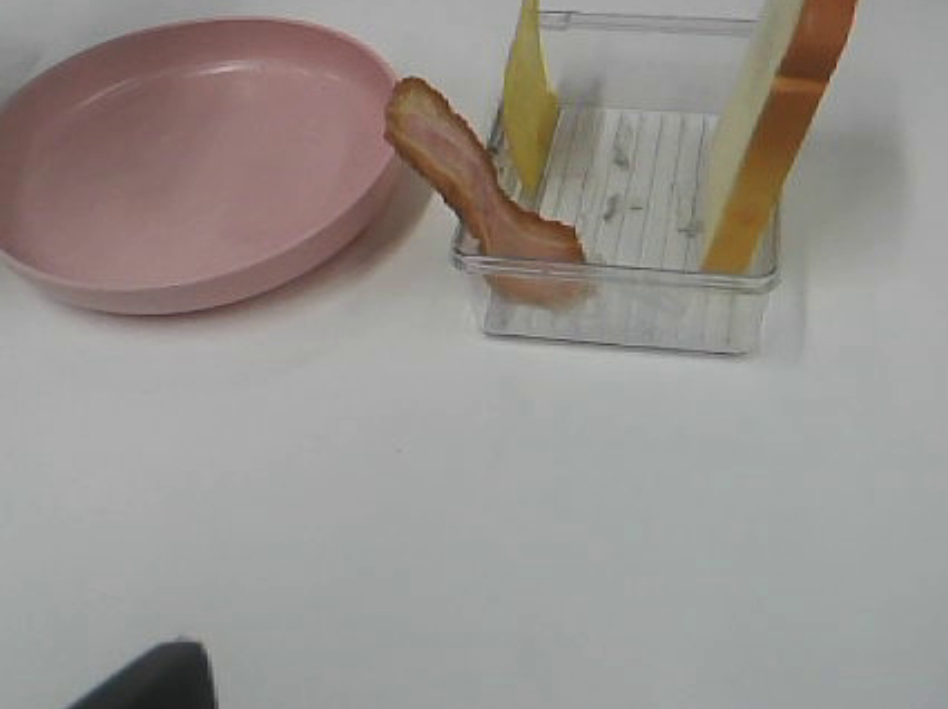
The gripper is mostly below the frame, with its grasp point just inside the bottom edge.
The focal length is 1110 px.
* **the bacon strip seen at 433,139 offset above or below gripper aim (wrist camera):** up 0.016 m
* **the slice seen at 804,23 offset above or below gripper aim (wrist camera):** up 0.059 m
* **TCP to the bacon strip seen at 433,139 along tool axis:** 0.348 m
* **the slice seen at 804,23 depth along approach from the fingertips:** 0.324 m
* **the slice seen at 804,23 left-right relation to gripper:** right
